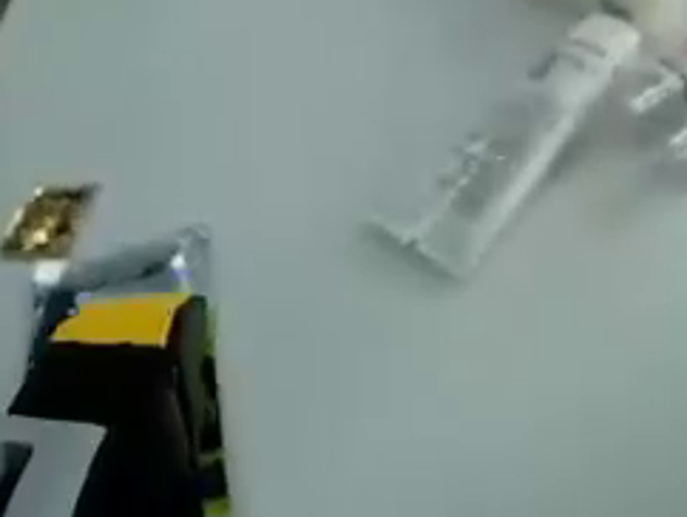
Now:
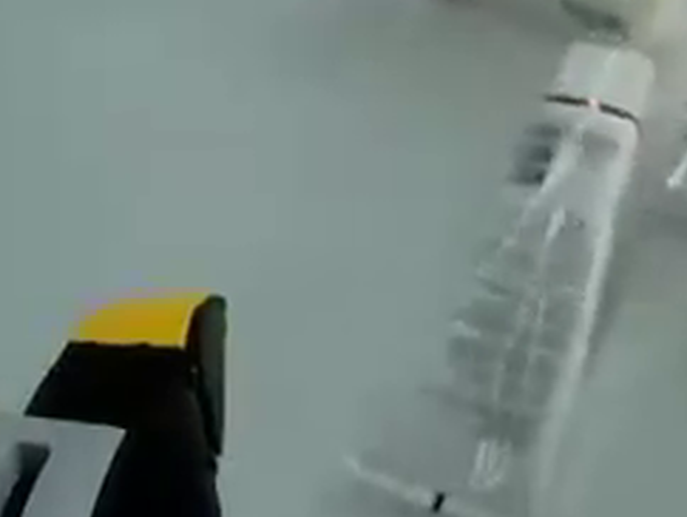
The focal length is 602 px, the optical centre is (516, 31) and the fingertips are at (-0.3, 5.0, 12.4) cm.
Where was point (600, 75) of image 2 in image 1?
[597, 30]
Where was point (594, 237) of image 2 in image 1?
[561, 112]
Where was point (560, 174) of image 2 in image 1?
[551, 74]
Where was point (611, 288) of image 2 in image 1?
[567, 152]
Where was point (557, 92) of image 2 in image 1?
[568, 39]
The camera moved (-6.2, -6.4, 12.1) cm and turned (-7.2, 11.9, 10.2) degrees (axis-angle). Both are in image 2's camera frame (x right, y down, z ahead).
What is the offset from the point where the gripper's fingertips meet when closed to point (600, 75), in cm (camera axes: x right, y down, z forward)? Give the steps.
In image 1: (597, 30)
Lens distortion: small
Without the rotation = (597, 30) rotated by (7.2, -11.9, -10.2) degrees = (464, -49)
Parallax in x = 464 - 600 = -136 px
Pixels from centre = 464 - 516 = -52 px
Depth = (focal length · move right - pixels from centre · move ahead) / parallax = (602 · (-6.2) - (-52) · 12.1) / (-136) = (-3732.4 - (-629.2)) / (-136) = -3103.2 / (-136) = 22.8 cm
Right of the camera = (x - centre x) · depth / focal length = (600 - 516) · 22.8 / 602 = 3.2 cm
Down from the camera = (y - centre y) · depth / focal length = (75 - 31) · 22.8 / 602 = 1.7 cm
Offset = (right, down, depth) - fingertips = (3.2, 1.7, 22.8) - (-0.3, 5.0, 12.4) = (3.5, -3.3, 10.4) cm
Between the fingers? no
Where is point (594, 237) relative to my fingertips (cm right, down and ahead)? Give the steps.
In image 1: (561, 112)
Lens distortion: small
Without the rotation = (561, 112) rotated by (7.2, -11.9, -10.2) degrees = (443, 38)
Parallax in y = 38 - 237 = -199 px
Pixels from centre = 38 - 31 = 7 px
Depth = (focal length · move down - pixels from centre · move ahead) / parallax = (602 · (-6.4) - 7 · 12.1) / (-199) = (-3852.8 - 84.7) / (-199) = -3937.5 / (-199) = 19.8 cm
Right of the camera ≈ 2.7 cm
Down from the camera ≈ 7.1 cm
Offset = (right, down, depth) - fingertips = (2.7, 7.1, 19.8) - (-0.3, 5.0, 12.4) = (3.0, 2.1, 7.4) cm
Between the fingers? no
